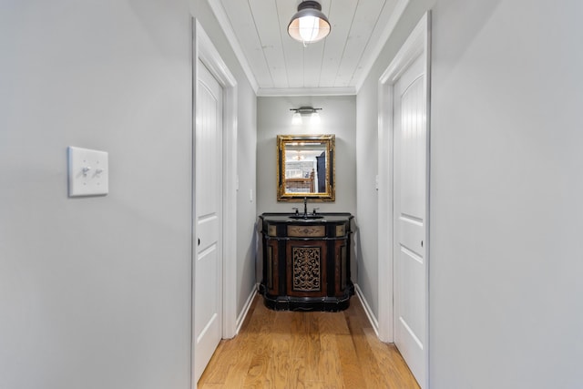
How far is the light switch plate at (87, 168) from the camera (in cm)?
77.0
